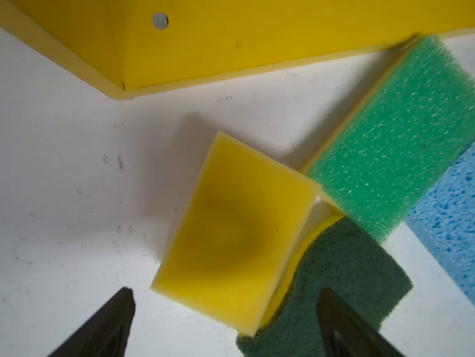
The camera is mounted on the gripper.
**Which side edge of the image is the scourer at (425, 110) not nearer to than the yellow sponge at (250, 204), left or right?**
left

**From the camera's view, the space between the scourer and the yellow sponge lies on which side of the scourer, left or right?**
left

**With pixel rows counted downward from the top edge, which has the smaller row number, the scourer or the yellow sponge?**
the scourer

